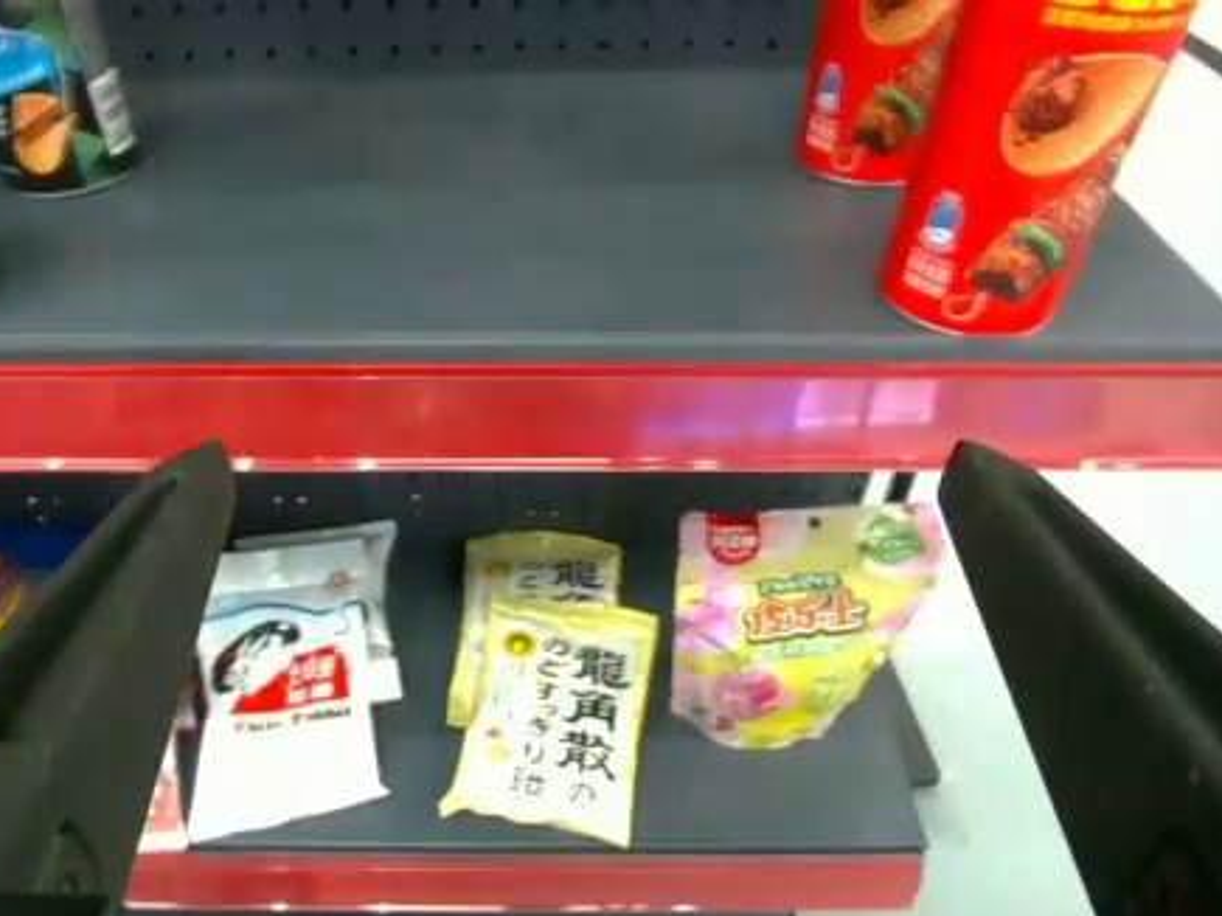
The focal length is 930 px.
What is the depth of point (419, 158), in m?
0.468
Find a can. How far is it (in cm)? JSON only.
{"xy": [1060, 60], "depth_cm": 27.9}
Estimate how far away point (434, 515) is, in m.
0.831
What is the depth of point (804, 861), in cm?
65.4
